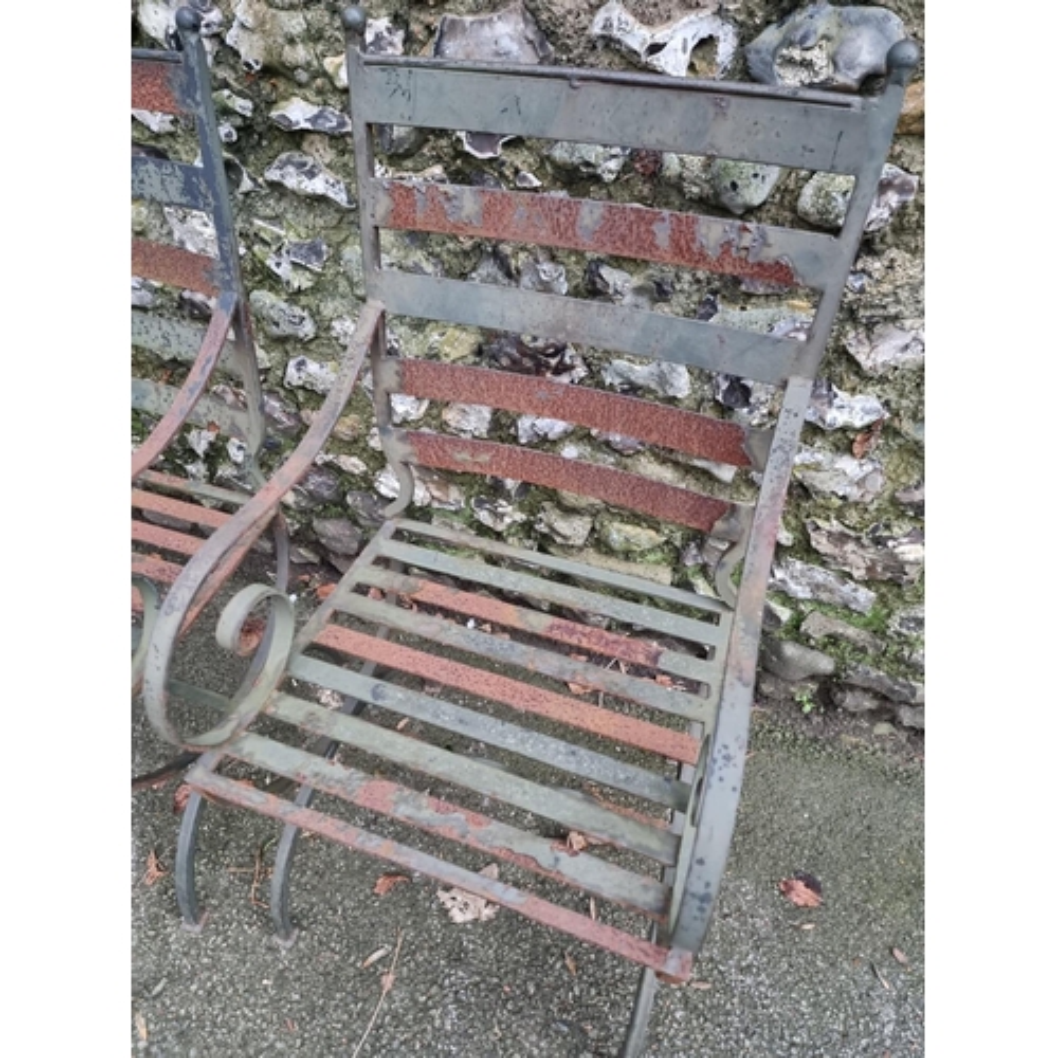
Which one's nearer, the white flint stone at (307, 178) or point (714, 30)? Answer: Point (714, 30).
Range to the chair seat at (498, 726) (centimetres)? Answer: 109.1cm.
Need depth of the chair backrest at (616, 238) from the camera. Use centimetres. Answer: 105.1cm.
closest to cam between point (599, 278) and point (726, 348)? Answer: Point (726, 348).
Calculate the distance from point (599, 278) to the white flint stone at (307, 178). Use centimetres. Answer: 34.5cm.
